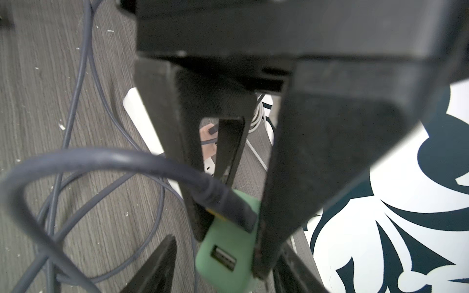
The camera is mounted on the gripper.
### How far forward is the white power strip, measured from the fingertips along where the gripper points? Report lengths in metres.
I'd say 0.166 metres.

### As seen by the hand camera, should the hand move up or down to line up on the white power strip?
Nudge it up.

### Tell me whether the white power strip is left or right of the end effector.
left

